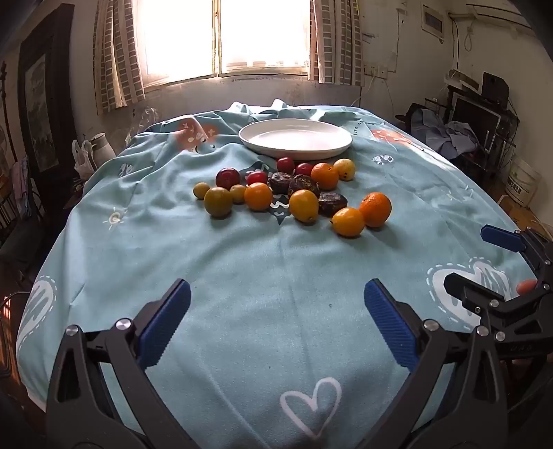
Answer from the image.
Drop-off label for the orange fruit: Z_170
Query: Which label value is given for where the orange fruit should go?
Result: Z_170
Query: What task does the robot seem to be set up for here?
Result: It seems to be set up for picking up fruit from the table, perhaps to put it on the plate.
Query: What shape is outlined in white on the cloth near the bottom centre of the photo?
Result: A heart is outlined there.
Query: How far off is the spot at (101, 148) from whoever took this picture?
Result: 71.5 cm
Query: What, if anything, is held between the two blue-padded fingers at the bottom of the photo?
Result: Nothing is held between them; they are open and empty.
